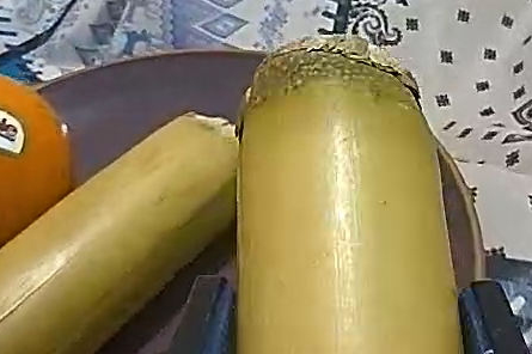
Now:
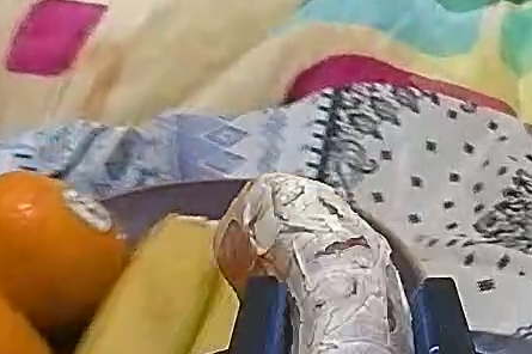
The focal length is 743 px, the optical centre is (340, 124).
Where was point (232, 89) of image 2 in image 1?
out of view
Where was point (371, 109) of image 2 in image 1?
out of view
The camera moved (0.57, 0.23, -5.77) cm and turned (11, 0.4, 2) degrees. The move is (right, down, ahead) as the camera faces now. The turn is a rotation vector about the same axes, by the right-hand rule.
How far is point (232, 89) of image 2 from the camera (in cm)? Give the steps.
In image 1: out of view, so can't triangulate
Depth by eye ≈ 49.0 cm
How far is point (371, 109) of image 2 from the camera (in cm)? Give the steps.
In image 1: out of view, so can't triangulate
Depth by eye ≈ 42.2 cm
